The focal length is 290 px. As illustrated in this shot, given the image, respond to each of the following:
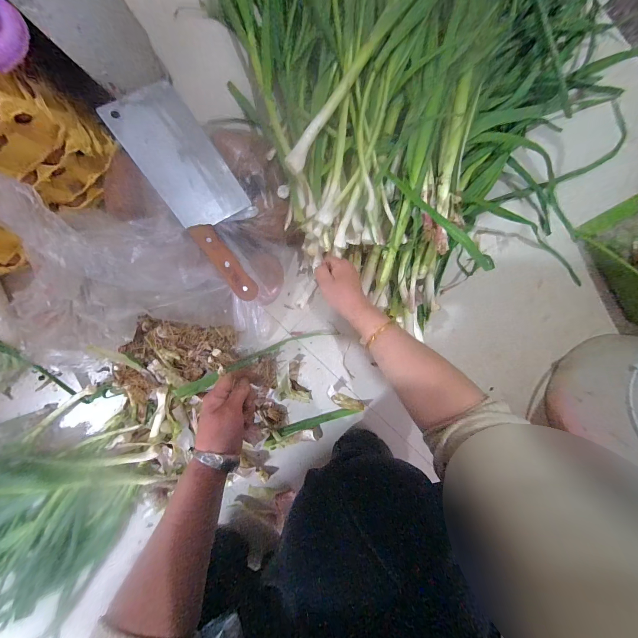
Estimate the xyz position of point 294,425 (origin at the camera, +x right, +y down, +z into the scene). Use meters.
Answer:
(-0.050, 0.216, 0.587)

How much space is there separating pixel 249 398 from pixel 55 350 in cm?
40.4

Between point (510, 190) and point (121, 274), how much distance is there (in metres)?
0.665

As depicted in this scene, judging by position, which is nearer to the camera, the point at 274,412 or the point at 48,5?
the point at 48,5

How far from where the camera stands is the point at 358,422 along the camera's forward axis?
600mm

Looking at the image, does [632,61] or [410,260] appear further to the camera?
[632,61]

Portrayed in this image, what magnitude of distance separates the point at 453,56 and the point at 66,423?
89.2 centimetres

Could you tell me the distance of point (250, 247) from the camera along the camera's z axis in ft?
1.479

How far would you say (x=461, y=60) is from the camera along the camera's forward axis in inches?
14.93

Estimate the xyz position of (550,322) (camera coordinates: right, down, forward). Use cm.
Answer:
(49.2, 0.8, 61.3)

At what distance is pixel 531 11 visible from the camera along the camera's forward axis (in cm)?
43.4

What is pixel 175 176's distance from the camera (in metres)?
0.391

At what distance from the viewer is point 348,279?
42.7 cm

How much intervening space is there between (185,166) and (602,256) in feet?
2.468

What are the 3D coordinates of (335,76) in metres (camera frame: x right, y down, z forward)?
(0.023, -0.341, 0.405)

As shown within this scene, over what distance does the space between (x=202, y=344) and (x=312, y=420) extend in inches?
10.41

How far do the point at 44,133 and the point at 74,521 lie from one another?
2.282 ft

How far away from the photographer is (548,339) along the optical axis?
0.616 meters

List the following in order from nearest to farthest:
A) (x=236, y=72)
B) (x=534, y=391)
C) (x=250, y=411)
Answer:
1. (x=250, y=411)
2. (x=236, y=72)
3. (x=534, y=391)

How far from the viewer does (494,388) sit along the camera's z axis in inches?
23.34

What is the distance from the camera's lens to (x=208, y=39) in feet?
1.618

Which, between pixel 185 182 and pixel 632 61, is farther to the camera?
pixel 632 61

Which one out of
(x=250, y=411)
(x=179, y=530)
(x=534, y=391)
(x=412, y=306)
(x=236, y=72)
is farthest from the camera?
(x=534, y=391)
